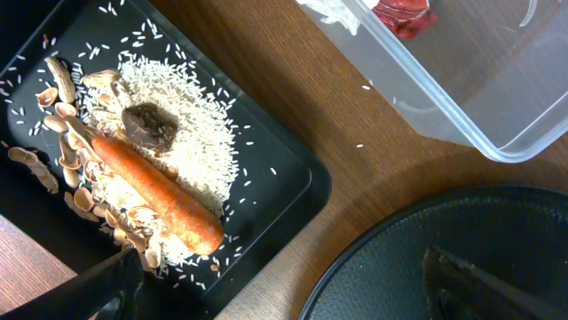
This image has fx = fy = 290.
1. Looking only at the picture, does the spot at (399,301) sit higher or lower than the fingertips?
Lower.
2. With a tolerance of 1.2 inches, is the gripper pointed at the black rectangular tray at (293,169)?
No.
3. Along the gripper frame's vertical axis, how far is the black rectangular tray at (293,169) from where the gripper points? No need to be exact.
2 inches down.
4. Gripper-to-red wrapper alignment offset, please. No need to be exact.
4 inches right; 3 inches up.
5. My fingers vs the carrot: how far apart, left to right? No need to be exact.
4 inches left.
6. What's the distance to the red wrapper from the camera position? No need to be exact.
9 inches.
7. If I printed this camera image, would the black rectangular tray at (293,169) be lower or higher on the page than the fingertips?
Higher.
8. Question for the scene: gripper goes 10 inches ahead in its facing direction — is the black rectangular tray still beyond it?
No.
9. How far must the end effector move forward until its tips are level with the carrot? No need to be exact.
5 inches.
